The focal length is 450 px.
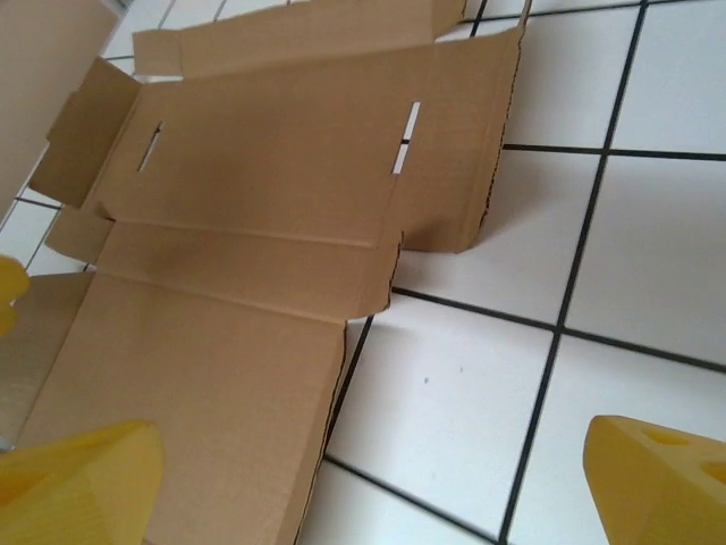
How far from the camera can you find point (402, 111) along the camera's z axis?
308 mm

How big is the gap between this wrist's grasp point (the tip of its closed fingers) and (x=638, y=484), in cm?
4.8

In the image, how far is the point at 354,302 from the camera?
27.0cm

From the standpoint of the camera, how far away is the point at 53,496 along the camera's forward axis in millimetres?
63

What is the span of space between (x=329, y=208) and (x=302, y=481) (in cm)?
17.0

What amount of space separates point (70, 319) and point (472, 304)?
0.347 metres

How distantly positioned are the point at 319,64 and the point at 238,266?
0.181m

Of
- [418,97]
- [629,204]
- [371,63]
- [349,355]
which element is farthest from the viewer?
[371,63]

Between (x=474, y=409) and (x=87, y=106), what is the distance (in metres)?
0.458

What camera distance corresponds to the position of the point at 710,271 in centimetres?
19.6

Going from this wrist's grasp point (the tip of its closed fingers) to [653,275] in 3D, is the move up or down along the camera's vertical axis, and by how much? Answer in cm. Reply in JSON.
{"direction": "up", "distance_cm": 3.5}

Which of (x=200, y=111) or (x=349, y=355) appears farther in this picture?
(x=200, y=111)

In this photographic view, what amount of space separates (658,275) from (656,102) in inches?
3.82

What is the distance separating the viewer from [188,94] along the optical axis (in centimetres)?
43.8

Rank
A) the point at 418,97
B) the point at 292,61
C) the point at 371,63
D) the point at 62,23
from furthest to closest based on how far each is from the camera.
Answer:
the point at 62,23
the point at 292,61
the point at 371,63
the point at 418,97

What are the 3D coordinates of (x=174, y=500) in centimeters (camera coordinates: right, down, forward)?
(-11.7, 13.8, 27.5)

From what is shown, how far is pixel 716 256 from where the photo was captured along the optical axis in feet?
0.647

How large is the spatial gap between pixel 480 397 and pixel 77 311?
0.351m

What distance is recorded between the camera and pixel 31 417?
36.4 cm

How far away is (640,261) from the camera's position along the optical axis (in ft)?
0.687

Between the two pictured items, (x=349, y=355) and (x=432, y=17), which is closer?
(x=349, y=355)

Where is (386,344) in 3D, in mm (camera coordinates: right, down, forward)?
(13, 38, 251)

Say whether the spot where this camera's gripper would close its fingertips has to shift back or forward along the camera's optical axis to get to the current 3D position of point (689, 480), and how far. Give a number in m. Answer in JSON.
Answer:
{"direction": "back", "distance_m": 0.029}

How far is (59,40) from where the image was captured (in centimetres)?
58.2

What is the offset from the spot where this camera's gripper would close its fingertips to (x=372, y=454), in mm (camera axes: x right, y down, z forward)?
(3, 58, 139)

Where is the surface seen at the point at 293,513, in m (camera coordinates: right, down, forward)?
(-0.036, 0.124, 0.234)

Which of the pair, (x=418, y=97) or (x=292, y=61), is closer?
(x=418, y=97)
